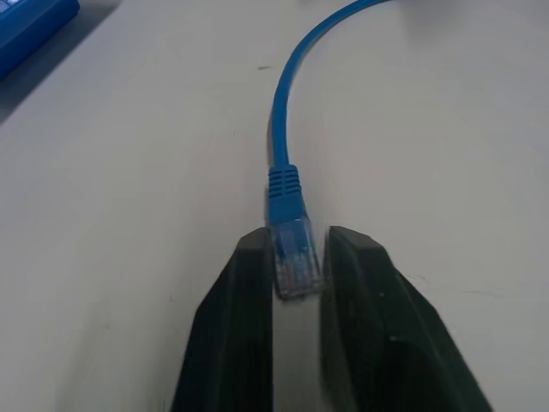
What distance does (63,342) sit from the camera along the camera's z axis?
0.093m

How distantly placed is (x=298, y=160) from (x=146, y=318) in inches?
2.81

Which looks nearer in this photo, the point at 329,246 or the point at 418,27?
the point at 329,246

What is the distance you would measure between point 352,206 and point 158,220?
64 millimetres

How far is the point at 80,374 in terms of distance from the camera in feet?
0.290

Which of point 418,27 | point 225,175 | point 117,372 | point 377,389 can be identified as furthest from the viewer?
point 418,27

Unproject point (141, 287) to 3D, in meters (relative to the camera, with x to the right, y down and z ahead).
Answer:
(-0.040, 0.024, 0.101)

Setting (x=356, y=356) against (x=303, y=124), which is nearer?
(x=356, y=356)

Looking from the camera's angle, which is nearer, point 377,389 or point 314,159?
point 377,389

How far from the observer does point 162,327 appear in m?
0.094

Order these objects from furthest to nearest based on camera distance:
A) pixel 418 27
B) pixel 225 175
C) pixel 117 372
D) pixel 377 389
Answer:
pixel 418 27 → pixel 225 175 → pixel 117 372 → pixel 377 389

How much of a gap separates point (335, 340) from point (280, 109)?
0.086 metres

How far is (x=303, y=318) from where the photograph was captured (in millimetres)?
92

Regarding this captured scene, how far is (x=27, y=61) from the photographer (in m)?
0.173

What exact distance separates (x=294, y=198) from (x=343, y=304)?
0.119 ft

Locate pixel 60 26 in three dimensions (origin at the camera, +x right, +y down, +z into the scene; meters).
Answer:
(-0.119, -0.100, 0.185)

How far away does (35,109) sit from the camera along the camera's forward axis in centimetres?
15.4

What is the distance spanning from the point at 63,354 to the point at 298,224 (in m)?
0.074

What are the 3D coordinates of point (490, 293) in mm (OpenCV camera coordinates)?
(60, 24, 93)

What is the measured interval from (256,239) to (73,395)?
6.2cm

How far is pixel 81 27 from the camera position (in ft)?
0.626

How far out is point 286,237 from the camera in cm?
9.6

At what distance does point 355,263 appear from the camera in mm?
75
